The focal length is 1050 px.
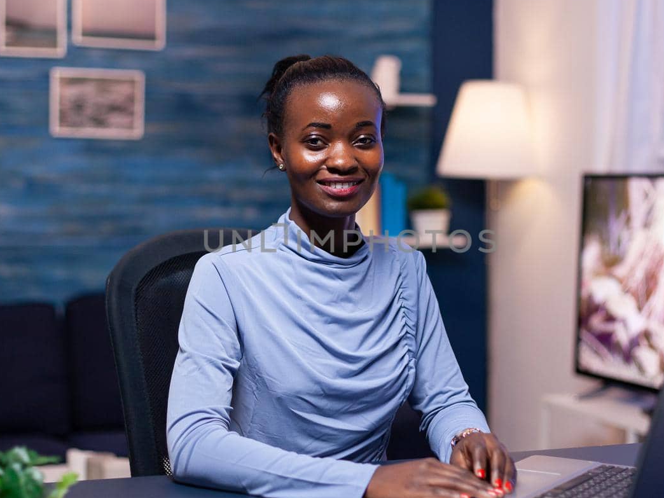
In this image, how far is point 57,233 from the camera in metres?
3.66

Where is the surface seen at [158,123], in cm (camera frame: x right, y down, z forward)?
(-62, -45, 374)

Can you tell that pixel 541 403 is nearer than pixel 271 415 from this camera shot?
No

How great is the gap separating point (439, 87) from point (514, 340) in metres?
1.03

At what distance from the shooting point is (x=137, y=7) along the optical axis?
3698mm

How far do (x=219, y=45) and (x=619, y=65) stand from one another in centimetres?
143

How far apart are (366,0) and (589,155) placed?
3.52 feet

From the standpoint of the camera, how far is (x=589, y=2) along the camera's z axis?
3520mm

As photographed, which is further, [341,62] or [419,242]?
[419,242]

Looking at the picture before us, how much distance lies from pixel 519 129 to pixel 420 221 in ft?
1.62

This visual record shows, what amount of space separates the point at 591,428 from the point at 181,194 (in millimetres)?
1638

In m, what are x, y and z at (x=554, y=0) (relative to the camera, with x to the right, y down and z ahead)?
(0.80, -0.89, 3.72)

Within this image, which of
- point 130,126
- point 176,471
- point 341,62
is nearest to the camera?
point 176,471

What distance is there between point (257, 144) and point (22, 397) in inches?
48.1

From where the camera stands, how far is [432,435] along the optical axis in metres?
1.58

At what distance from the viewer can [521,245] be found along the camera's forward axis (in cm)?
395

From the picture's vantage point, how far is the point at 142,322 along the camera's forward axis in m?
1.66

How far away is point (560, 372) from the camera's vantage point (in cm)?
369

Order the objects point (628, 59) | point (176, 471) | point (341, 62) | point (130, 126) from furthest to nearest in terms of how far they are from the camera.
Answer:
point (130, 126) > point (628, 59) > point (341, 62) > point (176, 471)

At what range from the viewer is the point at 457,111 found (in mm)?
3785

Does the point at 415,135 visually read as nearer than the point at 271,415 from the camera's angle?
No

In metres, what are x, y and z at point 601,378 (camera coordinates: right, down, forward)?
(0.79, 0.38, 3.07)

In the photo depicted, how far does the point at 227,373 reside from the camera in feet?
4.77
